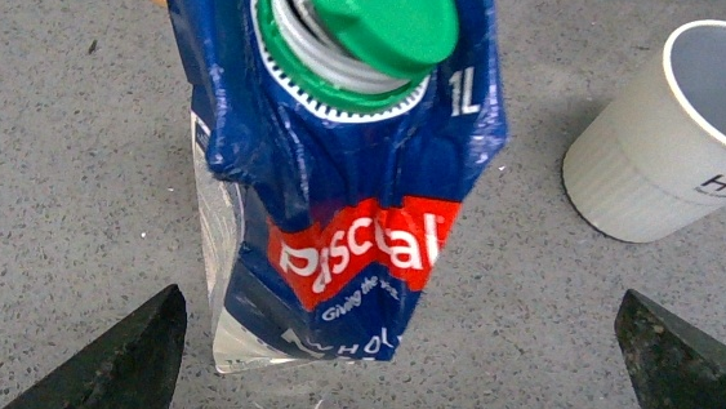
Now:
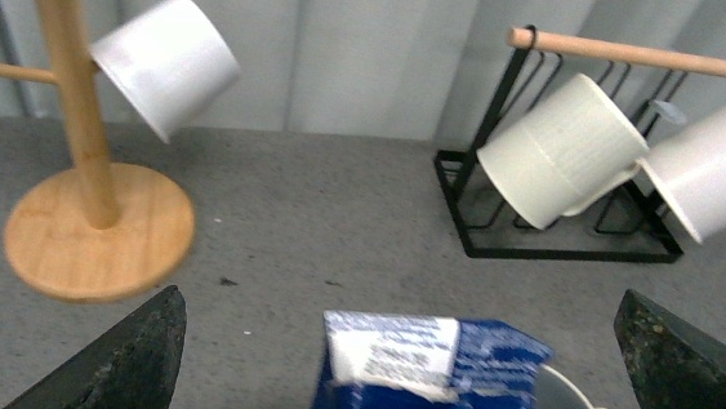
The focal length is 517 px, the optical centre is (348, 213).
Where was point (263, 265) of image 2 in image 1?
out of view
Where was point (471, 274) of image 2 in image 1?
[609, 2]
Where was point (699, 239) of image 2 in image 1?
out of view
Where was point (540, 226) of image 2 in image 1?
out of view
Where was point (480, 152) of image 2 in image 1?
out of view
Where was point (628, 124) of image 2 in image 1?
out of view
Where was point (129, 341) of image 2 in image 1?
on the gripper
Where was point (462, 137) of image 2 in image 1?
out of view
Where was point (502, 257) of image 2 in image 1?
out of view
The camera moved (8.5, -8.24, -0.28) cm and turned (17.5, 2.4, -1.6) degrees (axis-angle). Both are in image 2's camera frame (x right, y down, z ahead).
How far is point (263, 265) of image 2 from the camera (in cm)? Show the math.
Same point in image 1: out of view, so can't triangulate
Depth ≈ 40.1 cm
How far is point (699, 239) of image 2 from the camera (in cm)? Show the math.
Same point in image 1: out of view, so can't triangulate
Depth ≈ 41.7 cm
